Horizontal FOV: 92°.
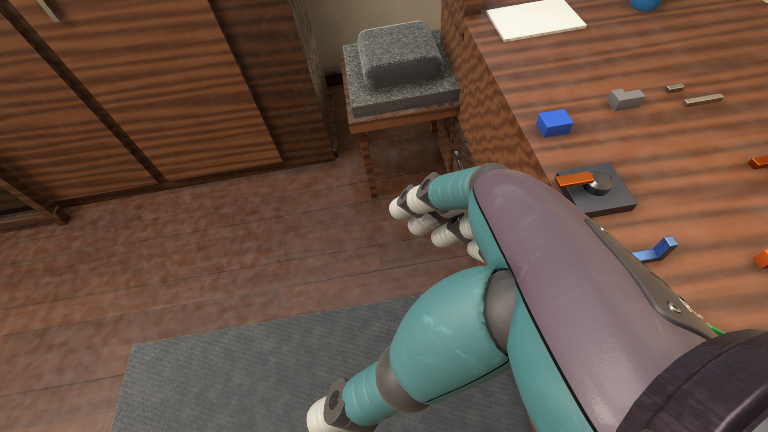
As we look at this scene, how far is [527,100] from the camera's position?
843 mm

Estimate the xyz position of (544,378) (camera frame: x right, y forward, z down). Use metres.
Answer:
(0.032, 0.075, 0.033)

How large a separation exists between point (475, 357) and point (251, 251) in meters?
1.63

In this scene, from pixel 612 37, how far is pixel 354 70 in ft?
2.74

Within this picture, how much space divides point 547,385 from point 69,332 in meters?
1.95

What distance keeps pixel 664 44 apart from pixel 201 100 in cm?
151.8

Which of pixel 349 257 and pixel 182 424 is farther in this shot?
pixel 349 257

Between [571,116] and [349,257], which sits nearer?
[571,116]

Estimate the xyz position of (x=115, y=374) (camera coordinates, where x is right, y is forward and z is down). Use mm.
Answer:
(-987, 1360, 583)

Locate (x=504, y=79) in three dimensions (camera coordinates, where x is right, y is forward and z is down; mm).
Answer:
(291, 894, -330)

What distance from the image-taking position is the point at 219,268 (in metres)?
1.58

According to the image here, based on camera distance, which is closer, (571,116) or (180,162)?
(571,116)

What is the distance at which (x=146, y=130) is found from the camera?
154.1 cm

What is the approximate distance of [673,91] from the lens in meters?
0.81

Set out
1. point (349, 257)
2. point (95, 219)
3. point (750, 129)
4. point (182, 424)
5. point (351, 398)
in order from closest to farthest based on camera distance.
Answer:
1. point (351, 398)
2. point (750, 129)
3. point (182, 424)
4. point (349, 257)
5. point (95, 219)

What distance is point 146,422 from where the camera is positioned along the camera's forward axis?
1.24 metres

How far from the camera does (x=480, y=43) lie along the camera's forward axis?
990 millimetres

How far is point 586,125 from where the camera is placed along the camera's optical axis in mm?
780

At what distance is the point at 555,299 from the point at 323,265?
1.50 m

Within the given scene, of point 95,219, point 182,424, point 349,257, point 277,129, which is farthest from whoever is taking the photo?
point 95,219

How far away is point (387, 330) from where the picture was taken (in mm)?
1334

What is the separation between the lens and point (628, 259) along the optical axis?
9.0 cm

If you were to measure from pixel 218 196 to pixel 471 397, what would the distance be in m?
1.43
